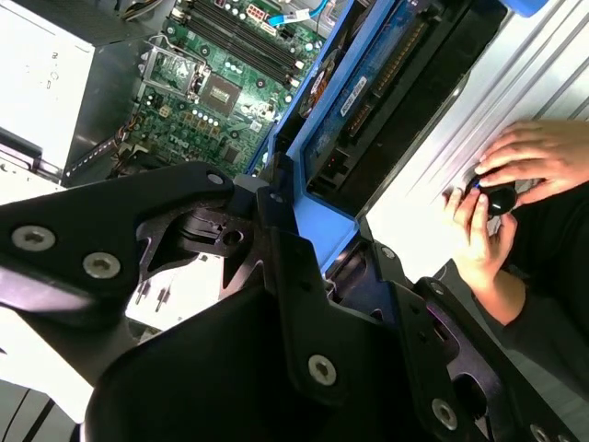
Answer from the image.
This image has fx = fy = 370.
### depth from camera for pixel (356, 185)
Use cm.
about 14 centimetres

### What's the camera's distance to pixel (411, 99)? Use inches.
about 5 inches

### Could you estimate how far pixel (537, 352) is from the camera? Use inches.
about 24 inches

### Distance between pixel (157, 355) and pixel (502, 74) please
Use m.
about 0.53 metres

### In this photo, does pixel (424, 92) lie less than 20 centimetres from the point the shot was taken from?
yes

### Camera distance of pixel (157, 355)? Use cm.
about 6 centimetres

